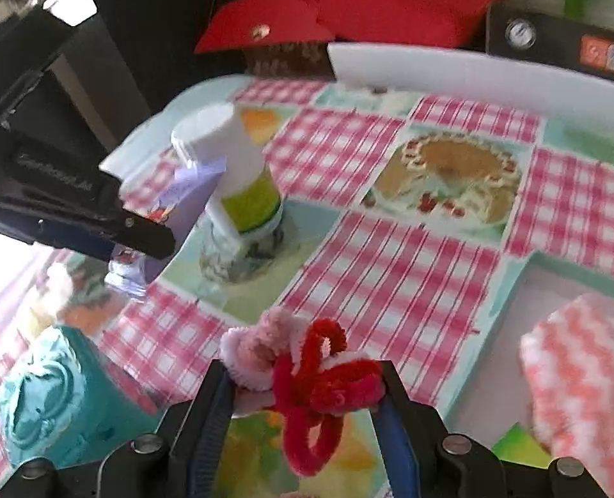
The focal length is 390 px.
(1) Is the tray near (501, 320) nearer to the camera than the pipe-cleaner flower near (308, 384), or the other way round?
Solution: pipe-cleaner flower
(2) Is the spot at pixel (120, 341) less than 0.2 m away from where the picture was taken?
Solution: no
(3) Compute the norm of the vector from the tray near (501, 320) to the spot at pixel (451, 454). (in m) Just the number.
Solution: 0.139
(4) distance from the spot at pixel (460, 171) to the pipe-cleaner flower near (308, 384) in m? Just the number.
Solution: 0.251
